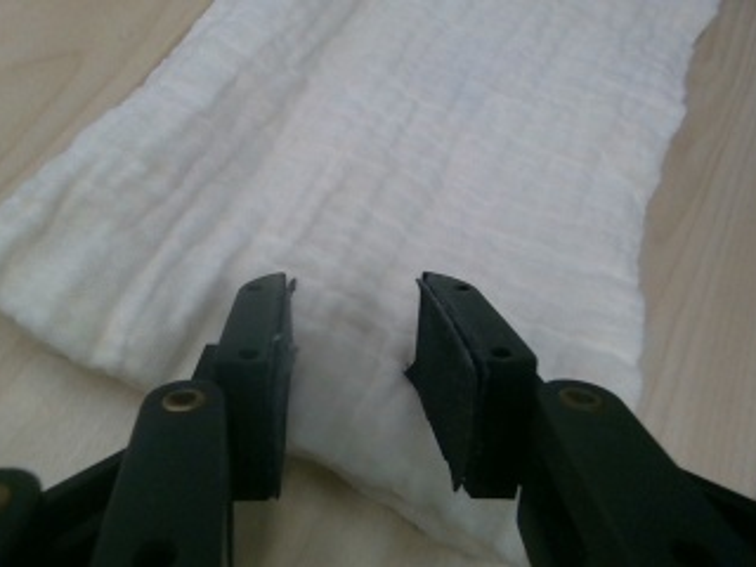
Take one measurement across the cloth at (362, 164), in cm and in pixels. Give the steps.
Real size ≈ 14.9 cm
Opposite edges: (161, 65), (644, 303)
Size in pixels = √((644 - 161)² + (303 - 65)²) = 538 px
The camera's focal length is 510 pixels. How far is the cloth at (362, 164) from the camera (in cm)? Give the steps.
Distance = focal length · real size / size in pixels = 510 · 14.9 / 538 = 14.1 cm
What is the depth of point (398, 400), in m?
0.096
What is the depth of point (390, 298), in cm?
11.8
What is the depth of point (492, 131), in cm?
15.7
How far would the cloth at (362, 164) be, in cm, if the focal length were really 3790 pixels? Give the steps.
Distance = focal length · real size / size in pixels = 3790 · 14.9 / 538 = 105.0 cm
